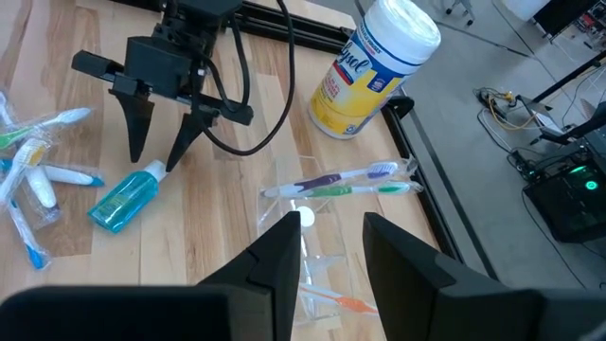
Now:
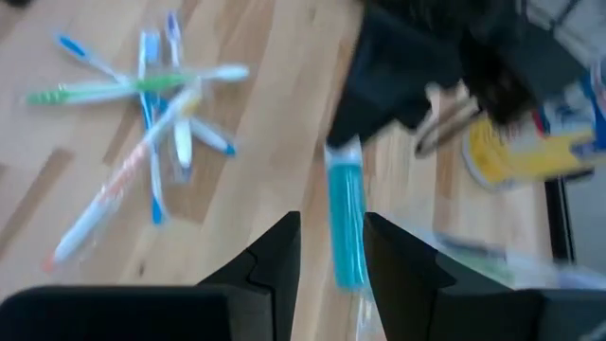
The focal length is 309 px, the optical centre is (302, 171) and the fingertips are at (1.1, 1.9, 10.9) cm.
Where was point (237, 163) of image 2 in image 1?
[107, 190]
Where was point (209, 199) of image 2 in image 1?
[91, 227]
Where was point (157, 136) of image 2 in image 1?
[10, 192]
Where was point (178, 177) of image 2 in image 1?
[47, 219]
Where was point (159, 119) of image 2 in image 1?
[6, 176]
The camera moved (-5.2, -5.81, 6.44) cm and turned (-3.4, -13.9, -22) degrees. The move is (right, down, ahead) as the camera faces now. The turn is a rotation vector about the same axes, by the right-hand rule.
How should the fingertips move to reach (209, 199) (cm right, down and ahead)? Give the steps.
In image 1: (91, 227)
Lens distortion: small
With the camera's turn undone = (91, 227) rotated by (3.4, 13.9, 22) degrees = (184, 143)
Shift in y = 143 - 199 = -56 px
Pixels from centre = 143 - 171 = -28 px
Depth = (focal length × move down - pixels from centre × move ahead) / shift = (309 × (-5.81) - (-28) × 6.44) / (-56) = (-1795.29 - (-180.32)) / (-56) = -1614.97 / (-56) = 28.8 cm
Right of the camera = (x - centre x) × depth / focal length = (209 - 302) × 28.8 / 309 = -8.7 cm
Down from the camera = (y - centre y) × depth / focal length = (199 - 171) × 28.8 / 309 = 2.6 cm
From the fingertips = (right, down, depth) - fingertips = (-8.7, 2.6, 28.8) - (1.1, 1.9, 10.9) = (-9.8, 0.7, 17.9) cm
Between the fingers? no
